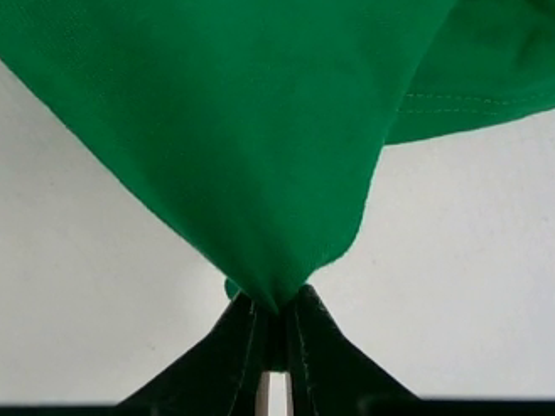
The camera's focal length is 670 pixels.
Is the green cloth @ 250,5 more than 30 cm from where the picture was taken? True or false? Answer: False.
Need the farther of pixel 346,373 and pixel 317,322 from the camera. Answer: Pixel 317,322.
Judge whether pixel 223,145 lies more than 20 cm away from the camera. True or false? Answer: False.
From this vantage point, how far off is pixel 444,388? No need to be exact. Answer: 32 cm.
At what distance from the camera does pixel 68,21 appear? No need to be exact. Answer: 14 cm.
What distance separates pixel 223,145 from the green cloth @ 250,5? No need to be exact. Answer: 3 cm.
Work out how far pixel 194,307 is from the camera's viewpoint. No need to be exact. Answer: 22 cm.
Could you estimate how far pixel 76,364 is from the camera? No need to be exact. Answer: 22 cm.
